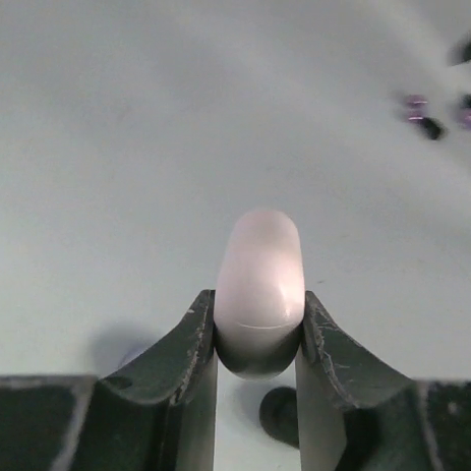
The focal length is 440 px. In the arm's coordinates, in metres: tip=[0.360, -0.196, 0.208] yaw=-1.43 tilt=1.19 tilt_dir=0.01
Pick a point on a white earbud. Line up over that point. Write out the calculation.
White earbud: at (259, 300)
Where the gripper would land: (262, 300)
Offset right in the image ≈ -0.013 m
Offset up in the image ≈ -0.007 m
Image right, in the arm's axes = (cos(yaw), sin(yaw)) = (cos(-1.43), sin(-1.43)) = (0.140, -0.990)
Image up, in the arm's axes = (-sin(yaw), cos(yaw)) = (0.990, 0.140)
Move = offset right · image right + offset up · image up = -0.013 · (0.140, -0.990) + (-0.007) · (0.990, 0.140) = (-0.009, 0.012) m
Target = tip + move = (0.360, -0.196) + (-0.009, 0.012) = (0.351, -0.184) m
Length of the move = √((-0.009)² + 0.012²) = 0.015 m
Lined up already (within 0.02 m)? 0.015 < 0.02, so yes
